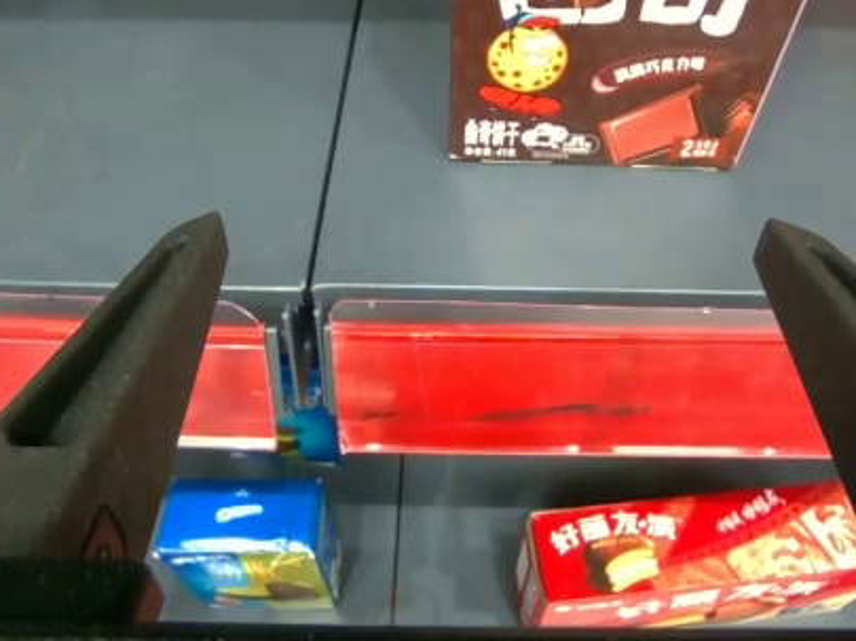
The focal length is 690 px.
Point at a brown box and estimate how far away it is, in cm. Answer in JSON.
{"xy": [633, 17], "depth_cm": 21.1}
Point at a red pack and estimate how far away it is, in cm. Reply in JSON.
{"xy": [702, 546], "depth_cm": 48.6}
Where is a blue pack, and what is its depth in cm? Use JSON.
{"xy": [250, 536], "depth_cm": 48.4}
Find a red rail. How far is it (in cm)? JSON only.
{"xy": [622, 388], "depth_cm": 22.5}
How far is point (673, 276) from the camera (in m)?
0.219
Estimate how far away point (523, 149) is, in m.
0.245
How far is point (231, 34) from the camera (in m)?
0.286
